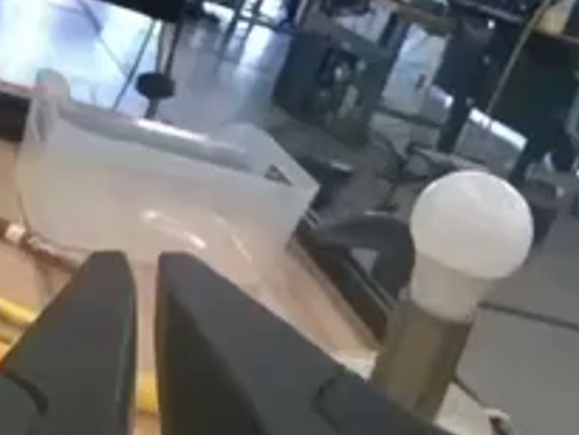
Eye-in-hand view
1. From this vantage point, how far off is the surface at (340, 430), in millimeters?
~69 mm
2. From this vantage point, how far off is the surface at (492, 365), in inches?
~126.4 in
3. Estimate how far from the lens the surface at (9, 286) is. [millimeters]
~515 mm
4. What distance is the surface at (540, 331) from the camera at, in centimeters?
~368.6 cm
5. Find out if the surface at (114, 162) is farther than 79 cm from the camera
no
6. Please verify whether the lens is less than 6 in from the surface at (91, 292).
yes
